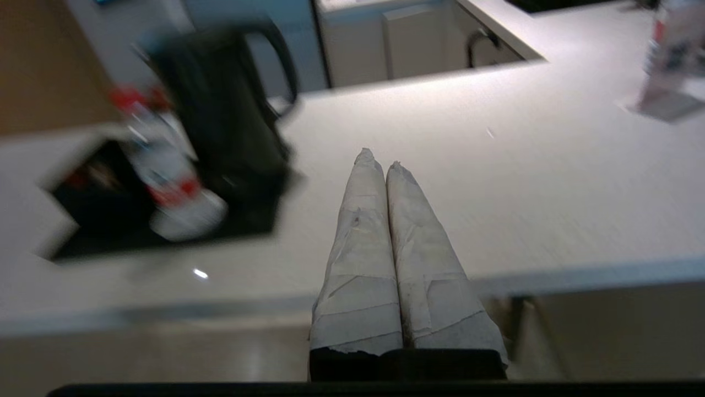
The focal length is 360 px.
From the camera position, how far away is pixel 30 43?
6.180 feet

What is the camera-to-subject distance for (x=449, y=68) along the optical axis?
73.52 inches

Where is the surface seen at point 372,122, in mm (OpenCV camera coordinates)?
(35, -135, 632)

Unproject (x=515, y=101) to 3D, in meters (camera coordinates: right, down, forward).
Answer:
(0.283, -0.168, 0.608)

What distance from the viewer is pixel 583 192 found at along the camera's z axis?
1.399ft

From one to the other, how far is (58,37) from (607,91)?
9.017 feet

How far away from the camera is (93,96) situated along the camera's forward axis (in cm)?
224.8

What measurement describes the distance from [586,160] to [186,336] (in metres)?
1.37

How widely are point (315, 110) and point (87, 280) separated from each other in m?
0.47

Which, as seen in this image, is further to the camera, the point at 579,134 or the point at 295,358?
the point at 295,358

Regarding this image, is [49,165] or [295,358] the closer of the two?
[49,165]

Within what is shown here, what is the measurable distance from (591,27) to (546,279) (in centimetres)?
75.9

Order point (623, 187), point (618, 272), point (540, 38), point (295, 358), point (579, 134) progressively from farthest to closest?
point (295, 358) > point (540, 38) > point (579, 134) > point (623, 187) > point (618, 272)

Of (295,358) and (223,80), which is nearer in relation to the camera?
(223,80)

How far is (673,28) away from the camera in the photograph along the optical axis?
48.2 centimetres

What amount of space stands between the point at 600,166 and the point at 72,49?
2811 millimetres

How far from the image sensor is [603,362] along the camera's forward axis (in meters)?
0.79

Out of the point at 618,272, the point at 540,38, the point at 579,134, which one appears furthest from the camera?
the point at 540,38

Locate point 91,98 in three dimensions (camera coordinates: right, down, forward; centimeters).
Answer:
(-168.0, -63.3, 222.4)

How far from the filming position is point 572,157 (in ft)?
1.56

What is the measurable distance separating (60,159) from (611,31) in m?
1.24

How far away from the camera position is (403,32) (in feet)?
5.81

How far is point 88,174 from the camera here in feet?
1.69
